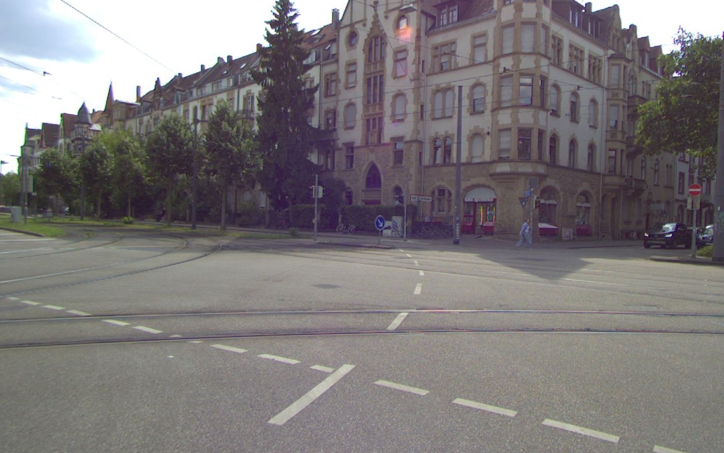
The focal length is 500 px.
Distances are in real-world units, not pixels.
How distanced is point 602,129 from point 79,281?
140 feet

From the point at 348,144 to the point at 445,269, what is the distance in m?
34.0

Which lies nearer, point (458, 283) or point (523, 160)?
point (458, 283)

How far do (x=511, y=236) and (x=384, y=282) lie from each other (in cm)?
2640

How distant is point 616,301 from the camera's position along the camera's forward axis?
30.0 ft

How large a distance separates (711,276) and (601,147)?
31.7 meters

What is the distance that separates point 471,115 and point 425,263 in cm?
2470

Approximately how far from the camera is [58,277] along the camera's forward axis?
1025 centimetres

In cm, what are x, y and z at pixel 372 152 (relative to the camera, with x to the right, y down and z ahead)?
(94, -614, 4275)

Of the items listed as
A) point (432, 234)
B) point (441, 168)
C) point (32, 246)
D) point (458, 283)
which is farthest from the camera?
point (441, 168)

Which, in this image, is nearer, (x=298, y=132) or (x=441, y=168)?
(x=441, y=168)

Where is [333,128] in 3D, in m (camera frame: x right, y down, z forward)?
(-2.61, -8.73, 46.12)

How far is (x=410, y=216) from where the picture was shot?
3462 cm

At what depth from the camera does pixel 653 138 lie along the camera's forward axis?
27.2 meters

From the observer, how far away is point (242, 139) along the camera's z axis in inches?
1318

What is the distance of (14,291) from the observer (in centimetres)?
838

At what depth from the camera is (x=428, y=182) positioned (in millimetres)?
39877

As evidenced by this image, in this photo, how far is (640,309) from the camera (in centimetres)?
817

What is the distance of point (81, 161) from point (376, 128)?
29734 millimetres

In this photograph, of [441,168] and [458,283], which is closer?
[458,283]

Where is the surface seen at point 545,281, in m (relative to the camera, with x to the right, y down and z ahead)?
(4.19, 1.21, 11.36)

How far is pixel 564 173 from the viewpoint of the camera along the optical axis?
38384 millimetres

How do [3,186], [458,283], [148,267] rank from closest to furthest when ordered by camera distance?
[458,283], [148,267], [3,186]
